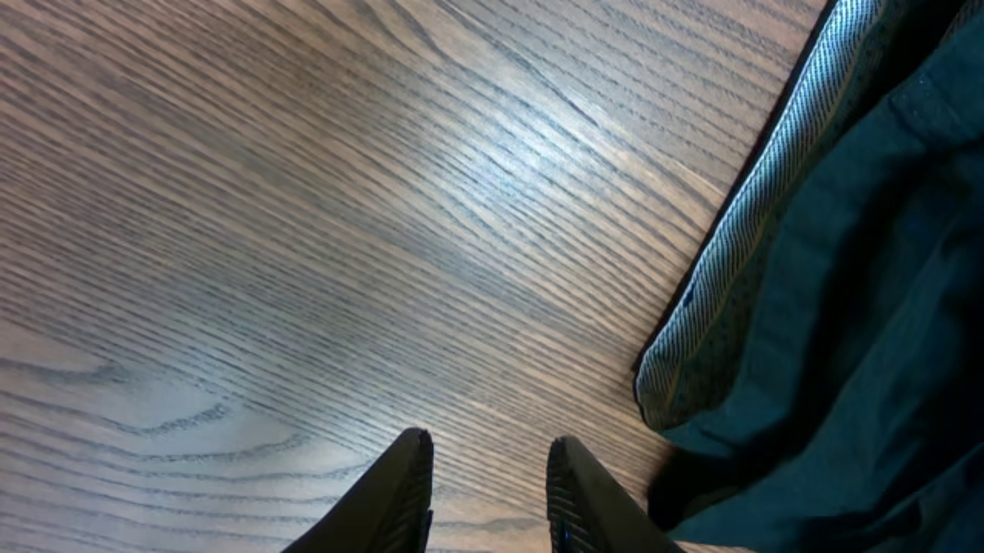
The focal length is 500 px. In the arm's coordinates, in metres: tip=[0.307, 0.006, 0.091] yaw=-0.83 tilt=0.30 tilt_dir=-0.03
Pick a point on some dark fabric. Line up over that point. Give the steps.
Dark fabric: pixel (863, 294)
Spot straight below the gripper: (437, 303)
Error right in the picture ≈ 0.196 m
Error up in the picture ≈ -0.006 m
Picture right, in the arm's axes = (cos(yaw), sin(yaw)) = (cos(-0.83), sin(-0.83)) = (0.675, -0.738)
Picture up, in the arm's axes = (-sin(yaw), cos(yaw)) = (0.738, 0.675)
Move = error right × picture right + error up × picture up = 0.196 × (0.675, -0.738) + (-0.006) × (0.738, 0.675) = (0.128, -0.149) m
Target = tip + move = (0.307, 0.006) + (0.128, -0.149) = (0.435, -0.143) m
Length of the move = √(0.128² + (-0.149)²) = 0.196 m
Already lined up (within 0.02 m)? 0.196 ≥ 0.02, so no
